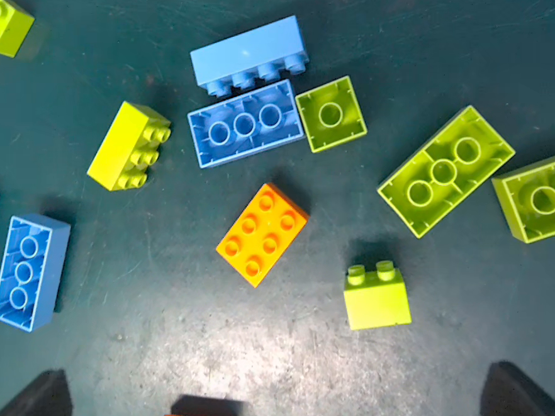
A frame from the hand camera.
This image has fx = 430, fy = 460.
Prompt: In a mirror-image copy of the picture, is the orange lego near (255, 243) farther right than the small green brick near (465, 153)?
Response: yes

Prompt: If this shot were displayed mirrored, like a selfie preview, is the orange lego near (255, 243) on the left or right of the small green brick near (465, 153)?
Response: right

